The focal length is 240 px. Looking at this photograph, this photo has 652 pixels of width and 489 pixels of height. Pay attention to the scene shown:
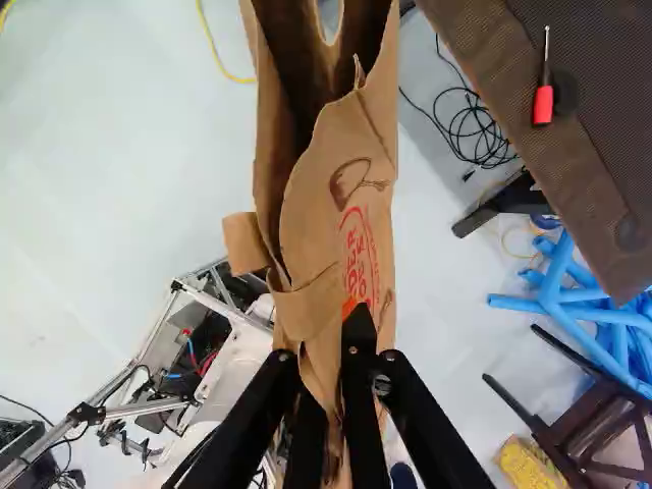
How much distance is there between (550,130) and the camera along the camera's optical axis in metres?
0.437

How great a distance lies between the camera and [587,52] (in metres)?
0.410

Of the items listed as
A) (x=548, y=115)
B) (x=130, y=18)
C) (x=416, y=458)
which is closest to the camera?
(x=416, y=458)

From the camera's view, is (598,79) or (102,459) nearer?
(598,79)

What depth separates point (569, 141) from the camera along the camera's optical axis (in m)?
0.442

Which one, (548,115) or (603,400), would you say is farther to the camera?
(603,400)

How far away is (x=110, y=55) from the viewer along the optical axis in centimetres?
95.0

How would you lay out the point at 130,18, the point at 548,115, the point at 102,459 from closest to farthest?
the point at 548,115 < the point at 130,18 < the point at 102,459

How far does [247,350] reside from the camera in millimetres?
590

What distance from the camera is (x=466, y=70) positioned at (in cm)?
41.9

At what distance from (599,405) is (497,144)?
1070 millimetres

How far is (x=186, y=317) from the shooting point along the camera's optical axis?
68.0 centimetres

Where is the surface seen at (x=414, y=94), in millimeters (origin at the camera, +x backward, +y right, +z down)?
(-996, 321, -664)

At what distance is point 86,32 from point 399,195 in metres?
1.466

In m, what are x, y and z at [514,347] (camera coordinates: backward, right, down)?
(-1.241, 0.919, 0.475)

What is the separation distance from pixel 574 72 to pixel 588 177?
19.2cm

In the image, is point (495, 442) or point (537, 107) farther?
point (495, 442)

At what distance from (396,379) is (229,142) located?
3.808 ft

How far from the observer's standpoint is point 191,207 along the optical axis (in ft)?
3.538

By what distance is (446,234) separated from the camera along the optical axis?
1.118m

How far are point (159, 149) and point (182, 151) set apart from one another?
10.1 cm

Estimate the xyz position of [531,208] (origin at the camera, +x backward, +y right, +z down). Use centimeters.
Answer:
(-84.2, 68.1, -16.5)

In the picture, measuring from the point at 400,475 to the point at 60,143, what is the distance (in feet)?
7.316
